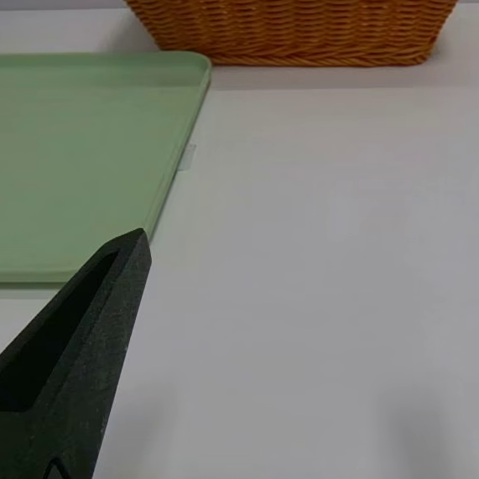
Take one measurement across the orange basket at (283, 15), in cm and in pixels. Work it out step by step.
True size ≈ 24.0 cm
Edge pixels: (136, 15), (448, 15)
Apparent size = 448 - 136 = 312 px
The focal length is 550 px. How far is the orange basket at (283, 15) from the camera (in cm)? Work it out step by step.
Depth = focal length * true size / apparent size = 550 * 24.0 / 312 = 42.3 cm
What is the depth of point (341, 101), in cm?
40.3
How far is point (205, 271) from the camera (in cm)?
27.2
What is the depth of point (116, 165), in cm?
34.2
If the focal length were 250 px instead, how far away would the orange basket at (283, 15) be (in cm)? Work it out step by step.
Depth = focal length * true size / apparent size = 250 * 24.0 / 312 = 19.2 cm
